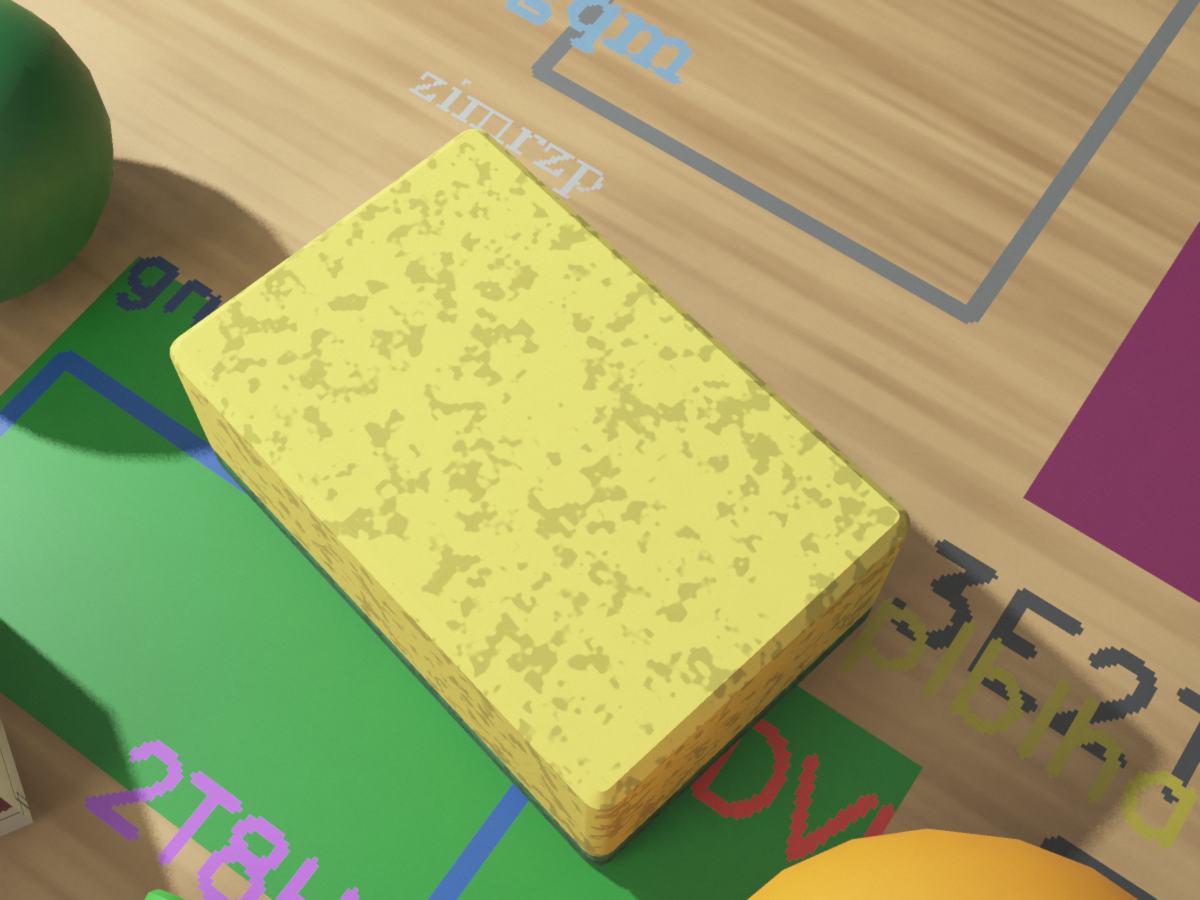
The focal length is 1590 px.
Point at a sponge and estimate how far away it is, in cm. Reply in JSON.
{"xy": [540, 485], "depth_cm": 24.0}
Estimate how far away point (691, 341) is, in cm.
25.2
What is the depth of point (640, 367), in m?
0.249
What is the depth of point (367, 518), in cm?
23.7
